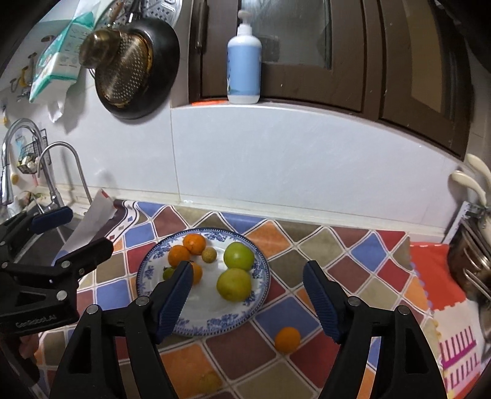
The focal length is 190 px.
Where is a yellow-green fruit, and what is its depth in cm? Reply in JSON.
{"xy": [234, 286], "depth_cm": 23.5}
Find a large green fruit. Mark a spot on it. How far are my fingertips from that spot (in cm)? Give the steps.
Where the fingertips would meet: at (250, 263), depth ≈ 12.9 cm
Large green fruit: at (237, 257), depth ≈ 28.0 cm
Forward = object depth - fingertip depth = 28.0 - 12.9 = 15.1 cm
Right of the fingertips ≈ -1.7 cm
Down from the fingertips ≈ 3.3 cm
Straight-line distance = √(forward² + right² + down²) = √(15.1² + (-1.7)² + 3.3²) = 15.5 cm
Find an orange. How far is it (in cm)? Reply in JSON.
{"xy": [287, 340], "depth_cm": 18.4}
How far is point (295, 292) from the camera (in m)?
0.270
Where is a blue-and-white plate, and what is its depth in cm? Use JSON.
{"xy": [207, 313], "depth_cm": 23.0}
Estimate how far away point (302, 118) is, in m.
0.274
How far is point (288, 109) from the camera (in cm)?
27.2
